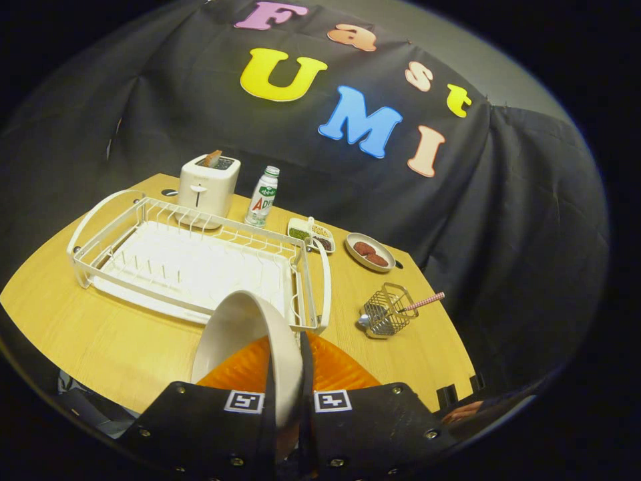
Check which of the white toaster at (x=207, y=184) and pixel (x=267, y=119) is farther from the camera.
Pixel (x=267, y=119), by depth.

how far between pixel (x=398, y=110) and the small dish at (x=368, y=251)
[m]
Looks like 0.754 m.

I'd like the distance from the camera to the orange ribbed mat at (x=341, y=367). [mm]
Close to 94 mm.

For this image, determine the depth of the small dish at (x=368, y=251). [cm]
Somewhere near 72.9 cm.

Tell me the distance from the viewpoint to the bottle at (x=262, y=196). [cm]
Around 51.5 cm.

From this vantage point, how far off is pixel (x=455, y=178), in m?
I'd estimate 1.000 m.

